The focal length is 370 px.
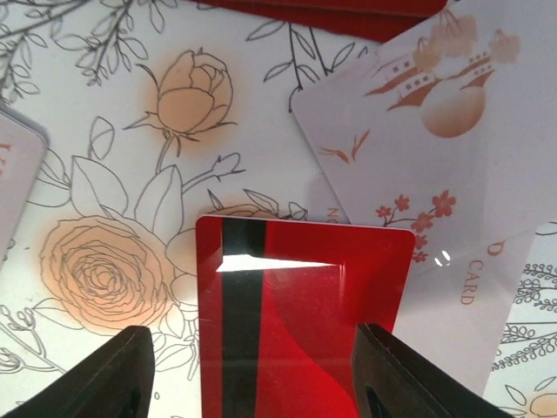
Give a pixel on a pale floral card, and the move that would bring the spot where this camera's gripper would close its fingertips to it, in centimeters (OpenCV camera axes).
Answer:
(472,113), offset (4.6, -5.5, -1.3)

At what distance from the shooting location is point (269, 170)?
8.8 cm

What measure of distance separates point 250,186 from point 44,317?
0.253 ft

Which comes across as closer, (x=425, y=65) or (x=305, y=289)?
(x=425, y=65)

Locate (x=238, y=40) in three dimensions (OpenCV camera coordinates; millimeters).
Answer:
(-8, -35, 77)

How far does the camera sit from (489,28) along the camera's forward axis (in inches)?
2.97

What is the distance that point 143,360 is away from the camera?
85 millimetres

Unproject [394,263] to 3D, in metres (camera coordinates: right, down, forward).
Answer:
(0.029, 0.014, 0.096)

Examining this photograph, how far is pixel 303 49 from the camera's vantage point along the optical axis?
3.04 inches

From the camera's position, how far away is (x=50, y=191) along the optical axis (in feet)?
0.30

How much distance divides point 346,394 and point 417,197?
0.215ft

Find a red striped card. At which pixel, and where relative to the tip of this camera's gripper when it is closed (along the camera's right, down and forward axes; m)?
(305, 296), offset (0.013, -0.011, 0.006)

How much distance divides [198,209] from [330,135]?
1.43 inches

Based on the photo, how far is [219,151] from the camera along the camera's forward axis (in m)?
0.09

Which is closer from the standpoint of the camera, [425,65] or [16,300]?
[425,65]

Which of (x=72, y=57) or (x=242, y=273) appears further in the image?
(x=242, y=273)

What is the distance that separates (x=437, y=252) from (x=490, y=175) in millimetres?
22

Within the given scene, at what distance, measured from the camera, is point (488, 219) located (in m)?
0.09

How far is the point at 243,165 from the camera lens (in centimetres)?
8.7
